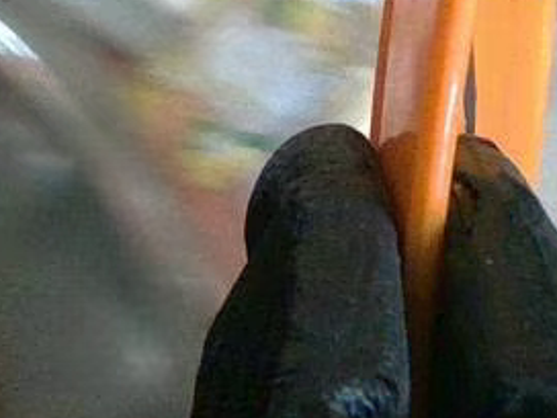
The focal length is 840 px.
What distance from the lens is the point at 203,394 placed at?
0.211 feet

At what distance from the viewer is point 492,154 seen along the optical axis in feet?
0.260

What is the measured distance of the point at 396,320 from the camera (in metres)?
0.063

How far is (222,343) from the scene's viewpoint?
0.066 m

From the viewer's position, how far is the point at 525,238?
69mm

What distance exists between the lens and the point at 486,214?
0.236 ft

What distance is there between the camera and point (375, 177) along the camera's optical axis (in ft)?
0.254

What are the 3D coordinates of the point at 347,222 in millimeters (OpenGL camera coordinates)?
(6, -1, -70)

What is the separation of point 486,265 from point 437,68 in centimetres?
1.7

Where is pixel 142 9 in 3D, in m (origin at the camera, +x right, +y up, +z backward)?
(-0.077, 0.112, -0.461)

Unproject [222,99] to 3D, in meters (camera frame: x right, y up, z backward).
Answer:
(-0.029, 0.056, -0.426)

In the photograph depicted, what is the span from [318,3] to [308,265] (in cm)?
36.5

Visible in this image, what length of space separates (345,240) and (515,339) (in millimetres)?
15

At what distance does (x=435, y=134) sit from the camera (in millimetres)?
70

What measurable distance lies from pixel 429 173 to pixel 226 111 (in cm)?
36.4

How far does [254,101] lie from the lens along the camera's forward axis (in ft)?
1.412
